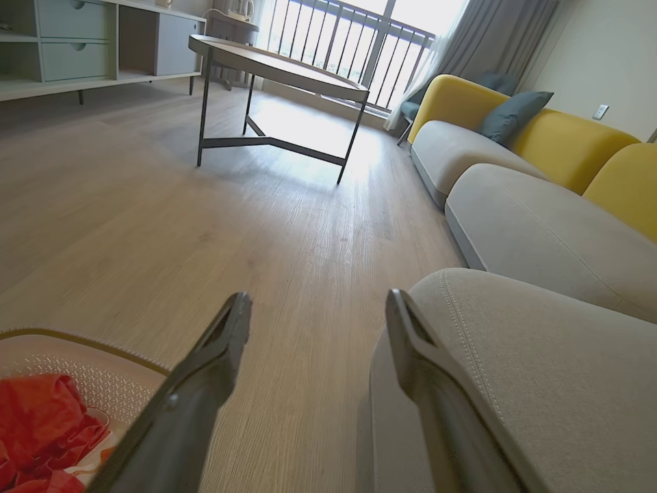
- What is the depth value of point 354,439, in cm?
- 62.3 cm
